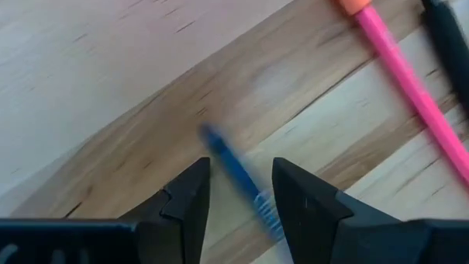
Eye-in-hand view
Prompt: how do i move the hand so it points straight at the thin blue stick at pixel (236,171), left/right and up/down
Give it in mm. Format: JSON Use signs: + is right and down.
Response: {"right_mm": -4, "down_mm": 2}

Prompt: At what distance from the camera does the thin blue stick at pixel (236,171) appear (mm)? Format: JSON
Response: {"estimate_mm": 112}

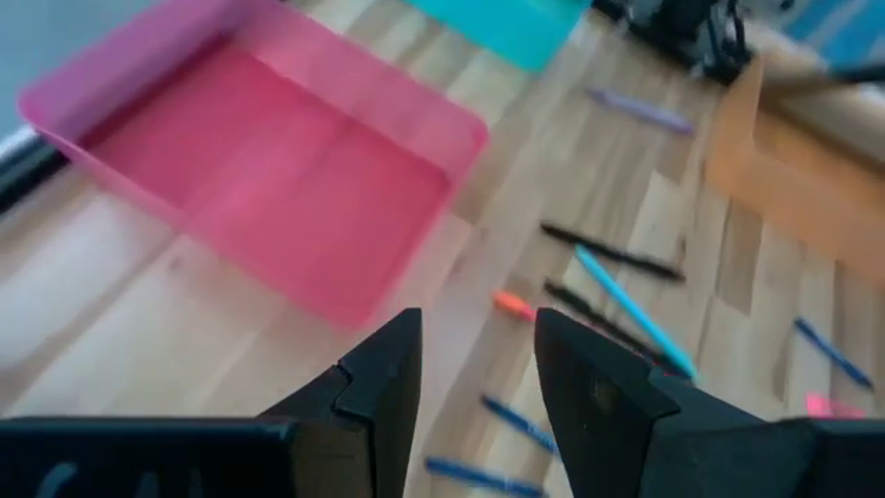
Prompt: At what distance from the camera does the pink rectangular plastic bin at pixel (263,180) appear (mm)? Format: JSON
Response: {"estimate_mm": 354}

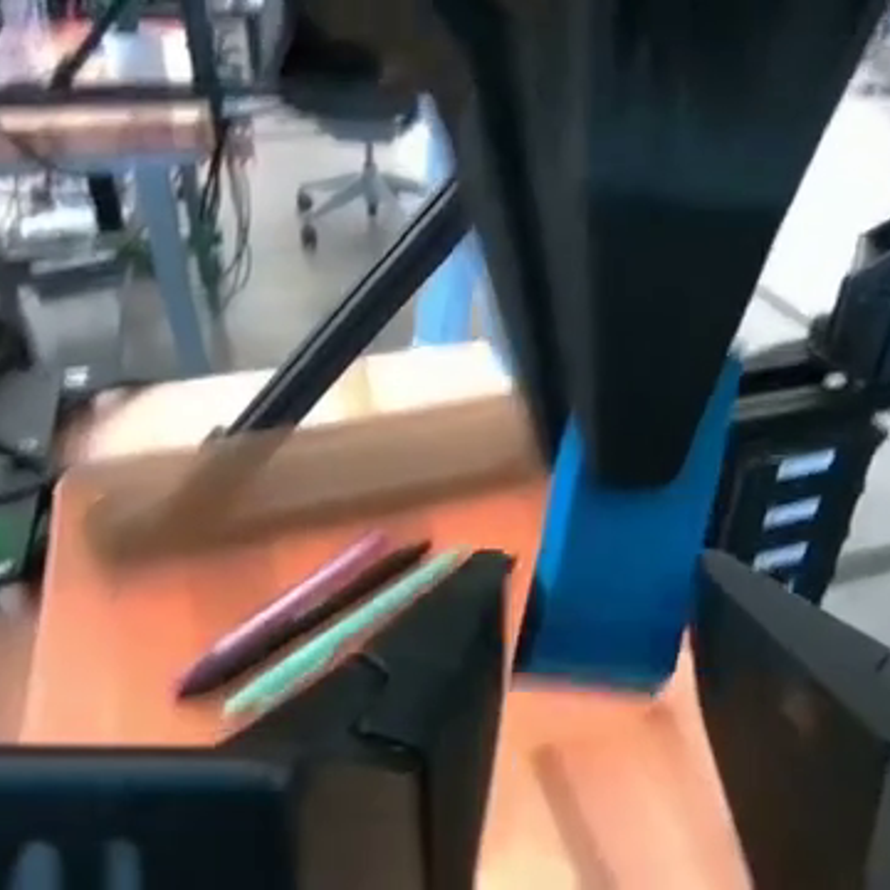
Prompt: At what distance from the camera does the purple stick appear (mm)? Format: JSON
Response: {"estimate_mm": 393}

